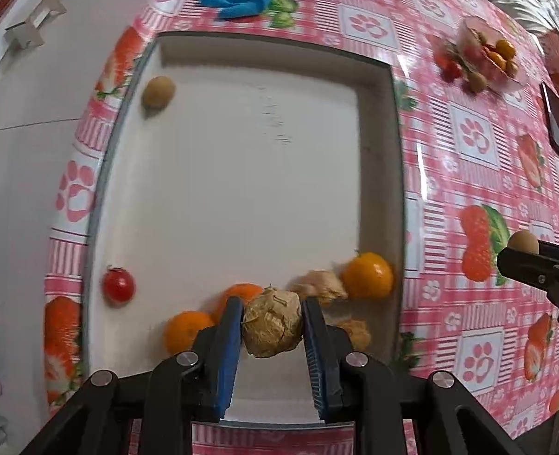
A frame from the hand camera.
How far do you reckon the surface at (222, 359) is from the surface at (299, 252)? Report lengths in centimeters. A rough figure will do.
14

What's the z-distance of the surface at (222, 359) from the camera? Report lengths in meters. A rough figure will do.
0.08

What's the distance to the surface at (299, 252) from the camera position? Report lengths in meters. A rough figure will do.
0.21

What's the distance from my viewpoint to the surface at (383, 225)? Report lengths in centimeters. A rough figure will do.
22

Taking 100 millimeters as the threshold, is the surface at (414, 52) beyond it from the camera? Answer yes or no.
yes

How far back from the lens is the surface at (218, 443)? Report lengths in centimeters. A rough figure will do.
18

